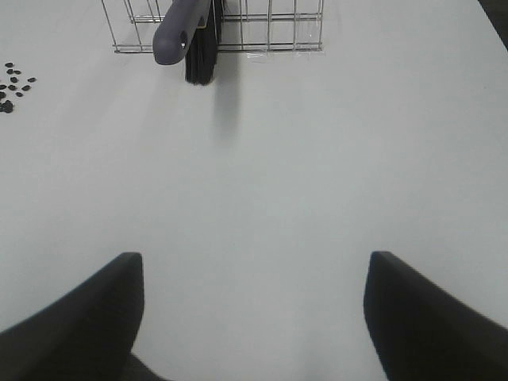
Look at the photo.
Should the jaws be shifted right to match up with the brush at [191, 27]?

No.

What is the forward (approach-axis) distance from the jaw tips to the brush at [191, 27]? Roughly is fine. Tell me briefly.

316 mm or so.

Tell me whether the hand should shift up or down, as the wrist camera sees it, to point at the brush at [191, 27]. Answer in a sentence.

I'd say up.

